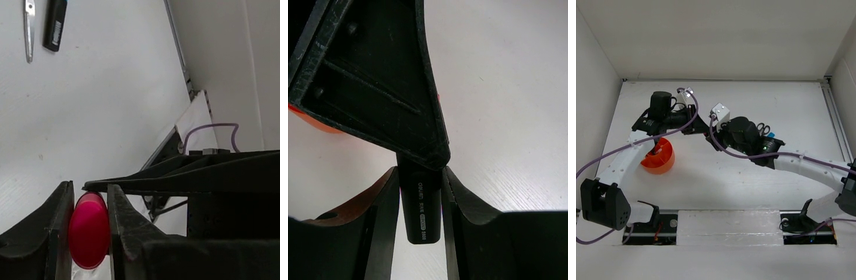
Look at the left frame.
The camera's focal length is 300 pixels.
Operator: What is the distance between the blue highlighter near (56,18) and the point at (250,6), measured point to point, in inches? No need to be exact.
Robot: 18 inches
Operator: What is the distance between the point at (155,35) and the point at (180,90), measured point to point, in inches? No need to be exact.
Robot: 6 inches
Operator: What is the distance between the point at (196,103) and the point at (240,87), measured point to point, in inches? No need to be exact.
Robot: 4 inches
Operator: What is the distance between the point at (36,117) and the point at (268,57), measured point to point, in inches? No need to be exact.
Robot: 22 inches
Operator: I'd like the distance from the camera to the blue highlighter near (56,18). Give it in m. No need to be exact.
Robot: 0.40 meters
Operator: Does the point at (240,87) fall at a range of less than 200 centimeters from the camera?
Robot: yes
